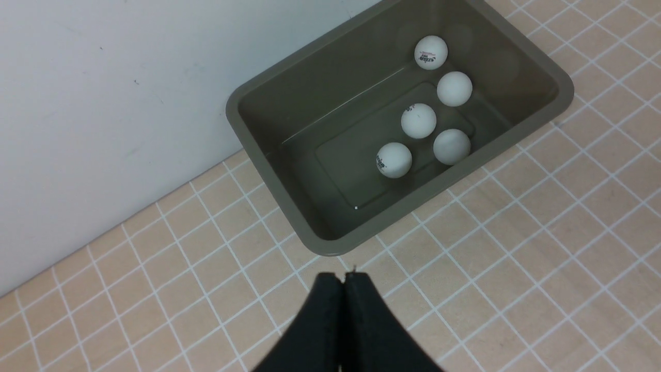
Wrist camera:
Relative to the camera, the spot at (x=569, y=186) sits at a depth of 50 cm.
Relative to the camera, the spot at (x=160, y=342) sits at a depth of 51 cm.
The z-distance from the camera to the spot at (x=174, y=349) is 50 cm.
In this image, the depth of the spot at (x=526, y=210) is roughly 50 cm.
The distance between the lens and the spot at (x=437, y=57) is 56 cm.
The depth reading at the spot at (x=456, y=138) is 51 cm.
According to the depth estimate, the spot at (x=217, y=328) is 50 cm from the camera.
